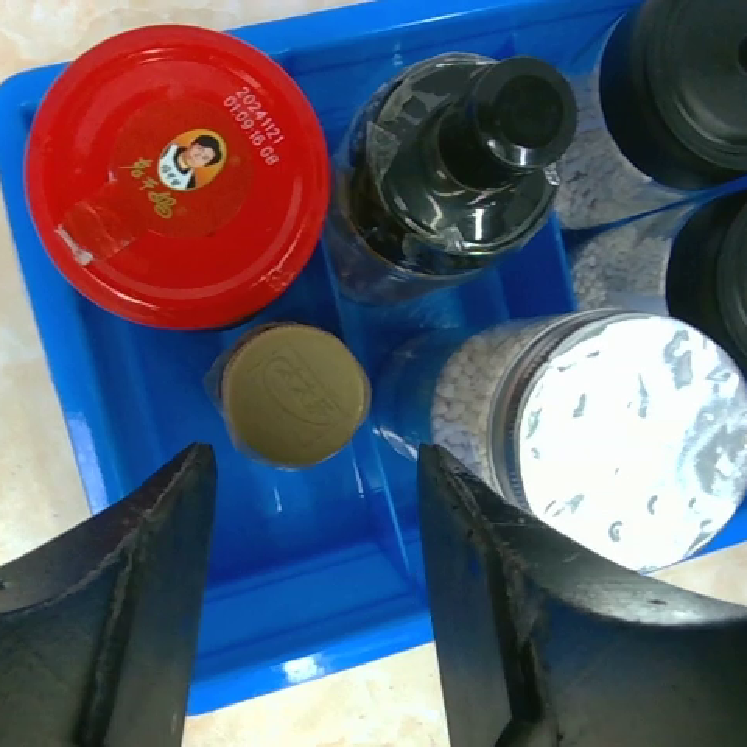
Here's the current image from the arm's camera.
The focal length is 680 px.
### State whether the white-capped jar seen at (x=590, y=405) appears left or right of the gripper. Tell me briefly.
The answer is right.

